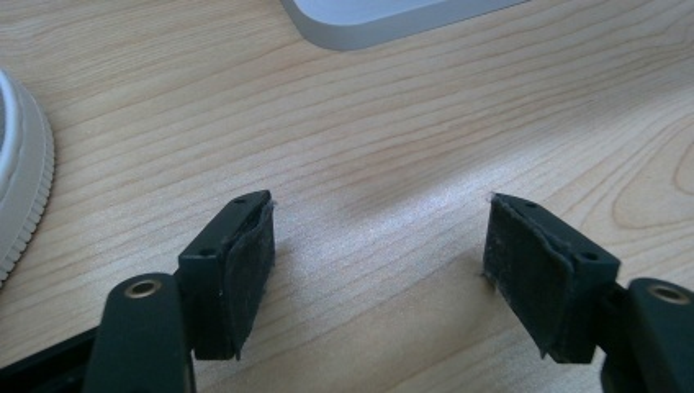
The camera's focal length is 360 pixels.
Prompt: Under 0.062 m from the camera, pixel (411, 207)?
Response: no

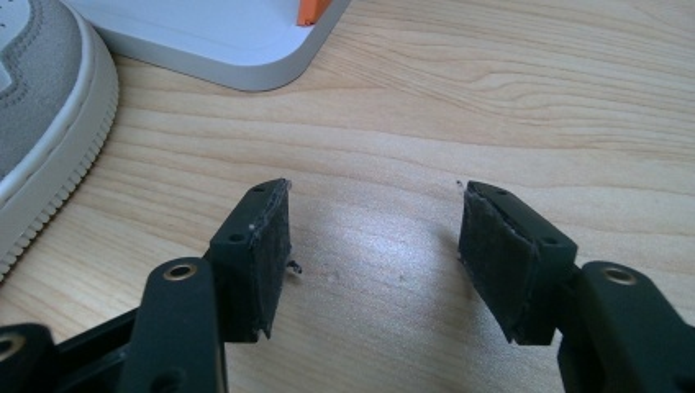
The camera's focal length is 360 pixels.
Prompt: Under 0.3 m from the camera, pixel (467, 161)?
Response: yes

